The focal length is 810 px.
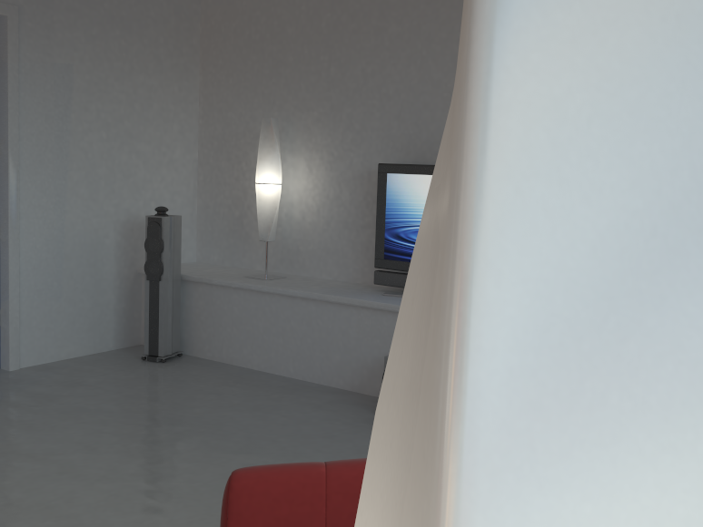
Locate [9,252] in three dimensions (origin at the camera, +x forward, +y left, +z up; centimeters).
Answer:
(574, 239, 8)

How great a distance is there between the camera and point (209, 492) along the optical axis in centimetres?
378

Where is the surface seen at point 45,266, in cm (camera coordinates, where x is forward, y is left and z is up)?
(600, 224, -2)

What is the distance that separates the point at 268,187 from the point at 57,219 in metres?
1.56

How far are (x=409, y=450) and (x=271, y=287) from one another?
5.54 meters

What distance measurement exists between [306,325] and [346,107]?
1701 mm

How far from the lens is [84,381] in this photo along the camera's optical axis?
221 inches

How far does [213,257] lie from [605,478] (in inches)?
272

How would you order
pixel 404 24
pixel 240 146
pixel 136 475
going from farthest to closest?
pixel 240 146, pixel 404 24, pixel 136 475

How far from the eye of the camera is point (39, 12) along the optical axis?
5750 mm

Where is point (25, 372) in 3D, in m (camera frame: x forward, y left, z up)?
(5.82, 2.30, -0.77)

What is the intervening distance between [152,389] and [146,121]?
7.63ft

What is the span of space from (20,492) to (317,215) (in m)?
3.23

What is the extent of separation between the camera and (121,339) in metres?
6.63

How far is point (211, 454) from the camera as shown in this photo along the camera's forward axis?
168 inches

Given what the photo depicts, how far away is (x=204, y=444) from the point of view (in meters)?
4.42

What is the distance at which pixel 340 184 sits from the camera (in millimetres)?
6223

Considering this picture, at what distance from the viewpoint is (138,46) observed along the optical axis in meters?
6.47

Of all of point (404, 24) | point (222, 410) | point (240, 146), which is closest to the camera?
point (222, 410)

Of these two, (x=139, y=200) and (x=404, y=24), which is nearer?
(x=404, y=24)

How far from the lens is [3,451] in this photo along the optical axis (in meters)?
4.25

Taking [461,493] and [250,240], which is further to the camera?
[250,240]

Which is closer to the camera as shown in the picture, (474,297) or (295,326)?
(474,297)
